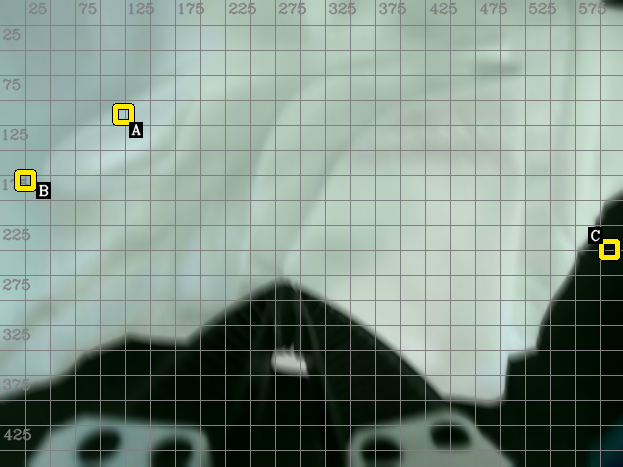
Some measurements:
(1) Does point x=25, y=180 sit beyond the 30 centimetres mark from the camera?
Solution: Nope.
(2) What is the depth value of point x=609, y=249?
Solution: 14.7 centimetres.
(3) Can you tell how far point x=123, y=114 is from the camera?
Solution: 12.2 centimetres.
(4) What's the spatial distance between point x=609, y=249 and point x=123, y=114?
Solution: 15.8 centimetres.
